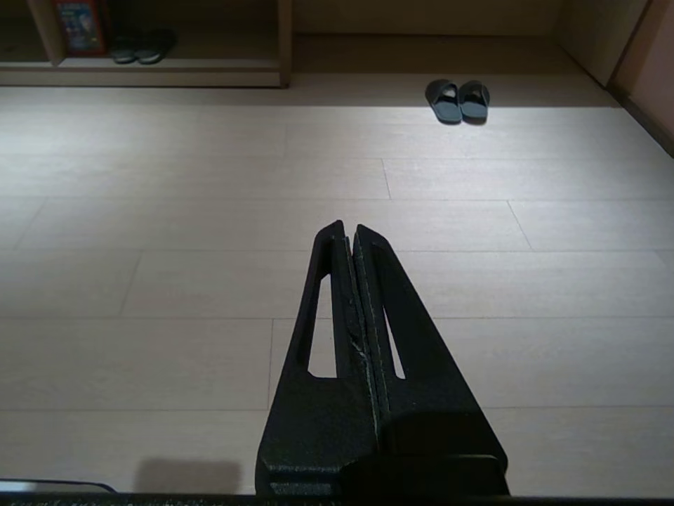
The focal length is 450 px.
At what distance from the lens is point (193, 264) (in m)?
1.007

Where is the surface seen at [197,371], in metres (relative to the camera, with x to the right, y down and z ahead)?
(-0.255, 0.216, 0.818)

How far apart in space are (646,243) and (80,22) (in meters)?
1.864

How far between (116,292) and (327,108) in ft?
3.108

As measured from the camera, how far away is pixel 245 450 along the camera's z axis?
722mm

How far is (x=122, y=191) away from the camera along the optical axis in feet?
3.867

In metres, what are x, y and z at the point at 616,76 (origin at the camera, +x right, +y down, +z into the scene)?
(1.005, -0.633, 1.667)

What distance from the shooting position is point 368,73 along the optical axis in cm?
174.8

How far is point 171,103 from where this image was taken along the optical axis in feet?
5.008

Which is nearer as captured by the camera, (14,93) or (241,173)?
(241,173)

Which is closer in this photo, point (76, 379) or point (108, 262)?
point (76, 379)

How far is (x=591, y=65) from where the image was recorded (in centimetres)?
178.8

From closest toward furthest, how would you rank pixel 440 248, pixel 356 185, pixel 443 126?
pixel 440 248 < pixel 356 185 < pixel 443 126

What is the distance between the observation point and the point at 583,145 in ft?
4.751

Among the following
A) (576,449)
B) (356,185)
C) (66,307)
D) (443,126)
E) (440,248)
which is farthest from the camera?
(443,126)

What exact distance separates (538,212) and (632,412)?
543 mm

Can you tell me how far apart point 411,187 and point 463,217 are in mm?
166

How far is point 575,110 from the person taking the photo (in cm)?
160.2

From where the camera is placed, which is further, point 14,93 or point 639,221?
point 14,93

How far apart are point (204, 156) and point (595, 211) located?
3.553ft

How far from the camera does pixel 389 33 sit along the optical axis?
203.0 centimetres

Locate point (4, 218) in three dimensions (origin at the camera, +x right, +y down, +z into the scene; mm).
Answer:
(-824, -86, 1078)

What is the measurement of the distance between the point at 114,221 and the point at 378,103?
95.8 cm
